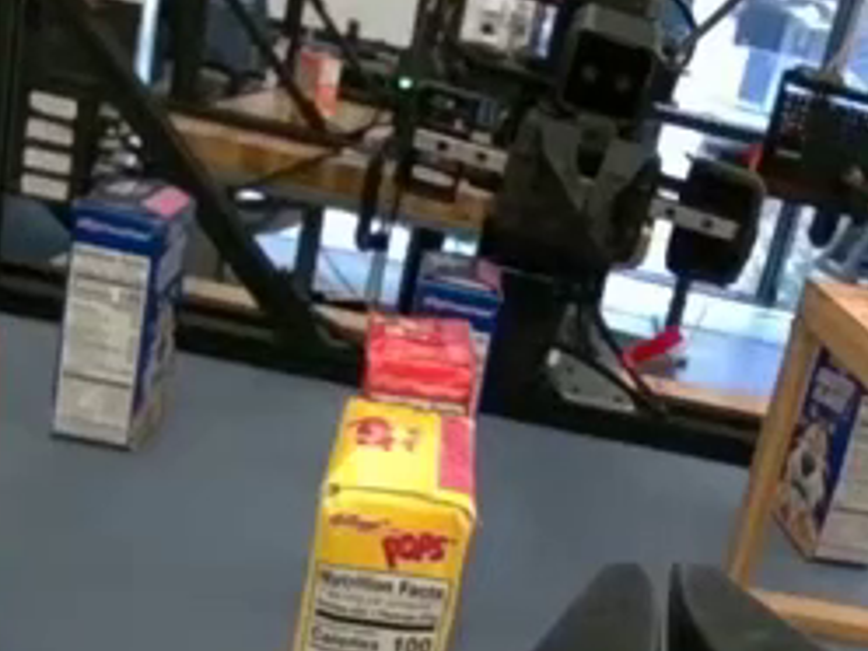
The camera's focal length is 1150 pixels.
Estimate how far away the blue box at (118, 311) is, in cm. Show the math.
Physical size ≈ 4.5 cm
Endpoints: (68, 304), (172, 319)
Size in pixels = √((172 - 68)² + (319 - 304)²) = 105 px
Depth = focal length · physical size / size in pixels = 1150 · 4.5 / 105 = 49.3 cm
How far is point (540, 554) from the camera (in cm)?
49.0
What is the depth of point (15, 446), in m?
0.461
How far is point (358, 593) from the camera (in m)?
0.283
